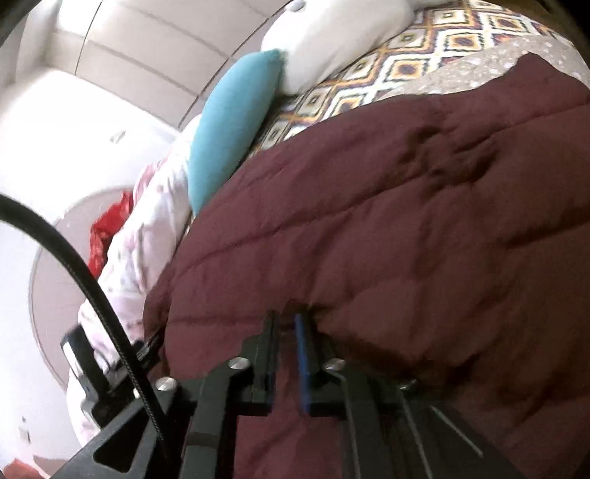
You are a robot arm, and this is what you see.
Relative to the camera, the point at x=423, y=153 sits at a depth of 10 cm.
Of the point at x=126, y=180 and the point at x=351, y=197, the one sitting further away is the point at x=126, y=180.
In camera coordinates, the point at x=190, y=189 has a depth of 55 cm.
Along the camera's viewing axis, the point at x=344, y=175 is 12 cm out.
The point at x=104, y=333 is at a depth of 48 cm.
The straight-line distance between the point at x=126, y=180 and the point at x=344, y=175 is 176 cm.
